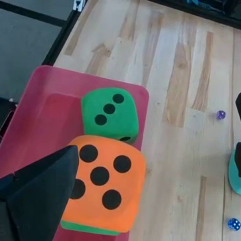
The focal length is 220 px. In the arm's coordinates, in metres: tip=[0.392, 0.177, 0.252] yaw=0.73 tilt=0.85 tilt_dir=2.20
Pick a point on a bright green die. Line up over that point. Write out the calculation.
Bright green die: pixel (109, 115)
Spot straight below the gripper: (139, 191)
Error right in the picture: about -0.037 m
Error up in the picture: about 0.113 m
Picture right, in the arm's axes = (cos(yaw), sin(yaw)) = (cos(0.73), sin(0.73)) = (0.745, 0.667)
Picture up, in the arm's axes = (-sin(yaw), cos(yaw)) = (-0.667, 0.745)
Move = error right * picture right + error up * picture up = -0.037 * (0.745, 0.667) + 0.113 * (-0.667, 0.745) = (-0.103, 0.060) m
New position = tip + move = (0.392, 0.177) + (-0.103, 0.060) = (0.289, 0.237) m
Length of the move = sqrt((-0.103)^2 + 0.060^2) = 0.119 m
Lined up already (within 0.02 m)? 0.119 >= 0.02, so no
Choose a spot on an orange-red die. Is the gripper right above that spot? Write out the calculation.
Orange-red die: pixel (104, 184)
Spot straight below the gripper: (139, 191)
Error right in the picture: about -0.033 m
Error up in the picture: about 0.004 m
Picture right, in the arm's axes = (cos(yaw), sin(yaw)) = (cos(0.73), sin(0.73)) = (0.745, 0.667)
Picture up, in the arm's axes = (-sin(yaw), cos(yaw)) = (-0.667, 0.745)
Move = error right * picture right + error up * picture up = -0.033 * (0.745, 0.667) + 0.004 * (-0.667, 0.745) = (-0.027, -0.019) m
New position = tip + move = (0.392, 0.177) + (-0.027, -0.019) = (0.365, 0.158) m
Length of the move = sqrt((-0.027)^2 + (-0.019)^2) = 0.033 m
Lined up (within 0.02 m)? 0.033 >= 0.02, so no
